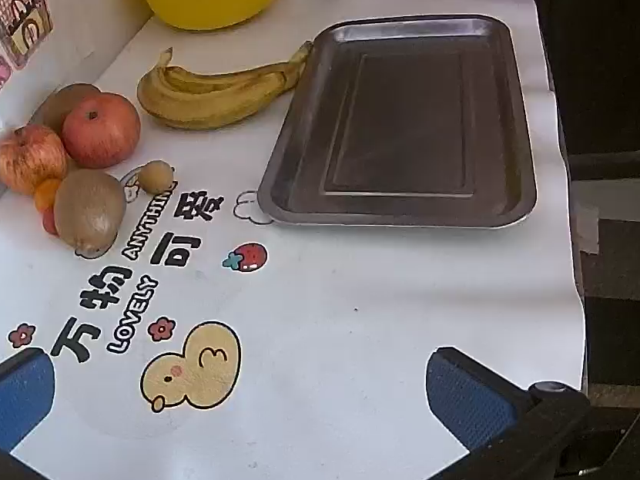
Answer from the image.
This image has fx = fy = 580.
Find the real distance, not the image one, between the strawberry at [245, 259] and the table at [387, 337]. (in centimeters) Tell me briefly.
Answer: I get 12.0cm.
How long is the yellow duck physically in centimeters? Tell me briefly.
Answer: Maybe 7.1cm.
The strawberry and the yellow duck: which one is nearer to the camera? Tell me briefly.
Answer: I'd say the yellow duck.
